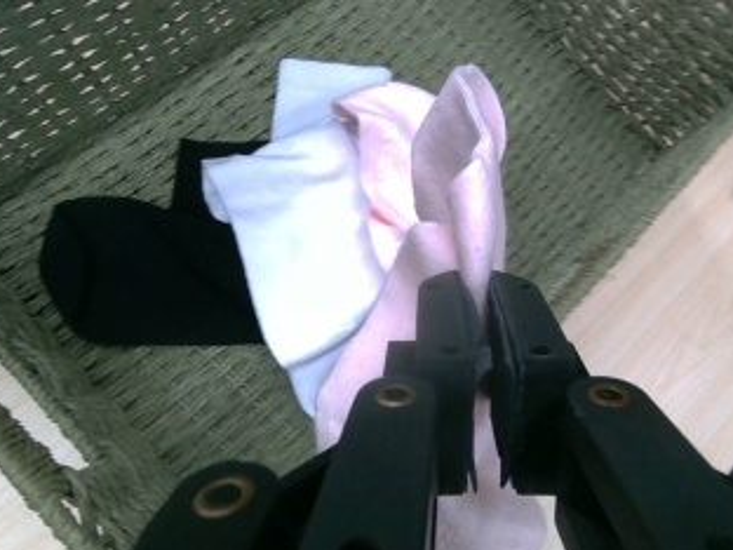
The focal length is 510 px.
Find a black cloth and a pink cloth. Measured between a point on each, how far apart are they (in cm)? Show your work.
Black cloth: pixel (144, 276), depth ≈ 27.3 cm
Pink cloth: pixel (492, 525), depth ≈ 13.7 cm
Offset across the image ≈ 18.3 cm
Depth offset = 27.3 − 13.7 = 13.6 cm
Distance = √(offset across the image² + depth offset²) = √(18.3² + 13.6²) = 22.8 cm
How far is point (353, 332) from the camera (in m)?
0.273
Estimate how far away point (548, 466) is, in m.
0.083
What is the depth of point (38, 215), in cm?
28.2
